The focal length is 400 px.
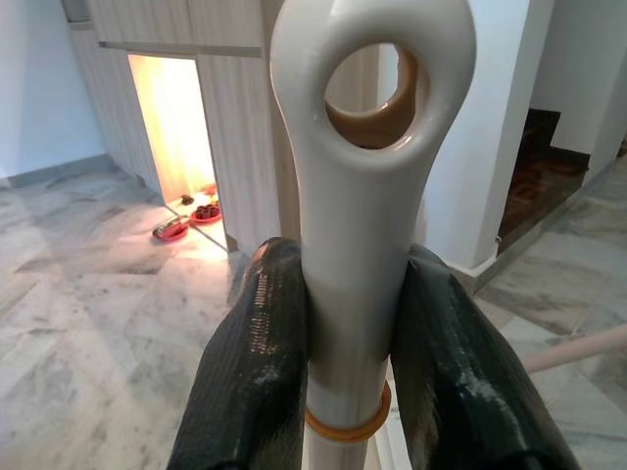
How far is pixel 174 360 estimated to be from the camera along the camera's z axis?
1115 millimetres

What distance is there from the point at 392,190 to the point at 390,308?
0.086 ft

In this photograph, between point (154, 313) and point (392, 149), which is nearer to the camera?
point (392, 149)

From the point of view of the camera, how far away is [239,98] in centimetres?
112.8

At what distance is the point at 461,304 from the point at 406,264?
13mm

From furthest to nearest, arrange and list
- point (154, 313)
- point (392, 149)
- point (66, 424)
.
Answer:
1. point (154, 313)
2. point (66, 424)
3. point (392, 149)

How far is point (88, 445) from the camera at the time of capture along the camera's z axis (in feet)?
3.01

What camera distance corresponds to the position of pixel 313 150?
6.3 cm

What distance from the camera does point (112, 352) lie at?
114.6cm

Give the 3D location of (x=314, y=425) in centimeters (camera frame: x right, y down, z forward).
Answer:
(-0.1, 4.9, 10.3)

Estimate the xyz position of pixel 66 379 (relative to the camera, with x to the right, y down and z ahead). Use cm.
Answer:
(-68.0, 39.3, 107.3)

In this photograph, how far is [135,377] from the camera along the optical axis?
3.513 ft

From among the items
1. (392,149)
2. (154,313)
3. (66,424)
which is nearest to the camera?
(392,149)

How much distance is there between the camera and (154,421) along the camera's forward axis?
95.9 centimetres

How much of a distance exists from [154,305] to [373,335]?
137.9 centimetres

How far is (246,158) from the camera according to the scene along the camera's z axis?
122.3 centimetres

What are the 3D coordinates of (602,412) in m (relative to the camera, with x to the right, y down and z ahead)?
(0.660, 0.415, 0.930)

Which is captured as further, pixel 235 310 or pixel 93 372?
pixel 93 372

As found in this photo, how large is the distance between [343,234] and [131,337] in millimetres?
1300

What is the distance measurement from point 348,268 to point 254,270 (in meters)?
0.02

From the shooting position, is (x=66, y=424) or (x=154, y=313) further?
(x=154, y=313)

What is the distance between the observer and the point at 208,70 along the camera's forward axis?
1.20 metres

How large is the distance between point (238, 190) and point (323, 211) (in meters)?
1.30
